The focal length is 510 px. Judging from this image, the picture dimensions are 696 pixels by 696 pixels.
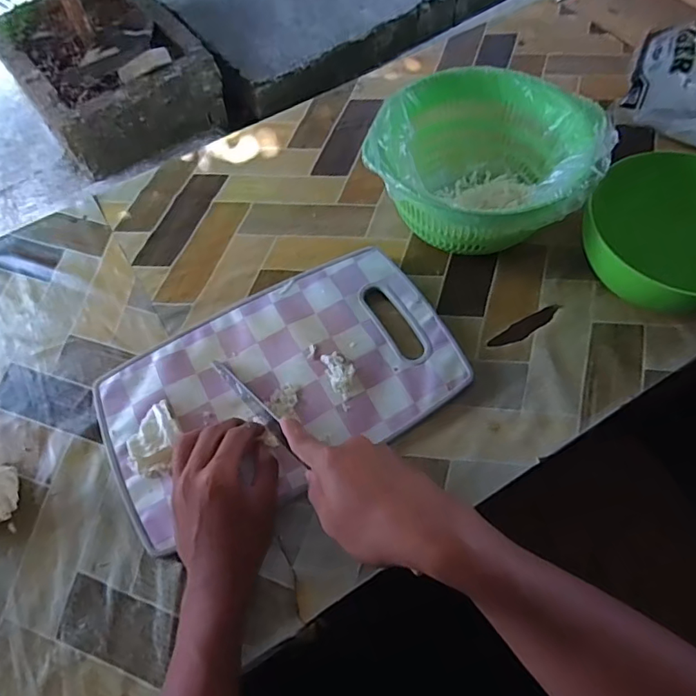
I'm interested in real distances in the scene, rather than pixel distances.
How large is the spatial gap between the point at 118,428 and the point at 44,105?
6.408 feet

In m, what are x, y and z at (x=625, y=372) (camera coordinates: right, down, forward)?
(0.283, 0.025, 0.533)

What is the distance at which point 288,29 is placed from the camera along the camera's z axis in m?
2.308

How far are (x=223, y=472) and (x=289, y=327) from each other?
18.9 centimetres

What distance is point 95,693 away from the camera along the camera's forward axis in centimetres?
41.0

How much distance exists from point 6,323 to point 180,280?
0.209 meters

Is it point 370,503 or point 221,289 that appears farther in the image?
point 221,289

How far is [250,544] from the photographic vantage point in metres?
0.417

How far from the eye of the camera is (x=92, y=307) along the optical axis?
60.0 centimetres

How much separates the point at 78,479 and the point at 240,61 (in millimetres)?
2256

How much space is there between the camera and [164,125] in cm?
209.3

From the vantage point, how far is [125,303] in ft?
1.963

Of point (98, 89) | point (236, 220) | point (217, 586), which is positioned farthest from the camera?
point (98, 89)

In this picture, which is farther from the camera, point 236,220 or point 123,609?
point 236,220

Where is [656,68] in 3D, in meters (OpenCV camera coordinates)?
(0.402, -0.365, 0.677)

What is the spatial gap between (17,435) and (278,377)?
27.5cm

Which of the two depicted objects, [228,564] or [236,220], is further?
[236,220]

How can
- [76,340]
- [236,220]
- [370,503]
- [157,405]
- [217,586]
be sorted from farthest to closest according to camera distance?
[236,220]
[76,340]
[157,405]
[217,586]
[370,503]

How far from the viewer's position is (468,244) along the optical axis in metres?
0.552

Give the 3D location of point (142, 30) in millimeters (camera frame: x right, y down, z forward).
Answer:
(-844, -1300, 2059)

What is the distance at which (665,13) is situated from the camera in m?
0.818

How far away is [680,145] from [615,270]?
0.310 m

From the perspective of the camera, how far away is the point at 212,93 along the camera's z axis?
6.977 feet
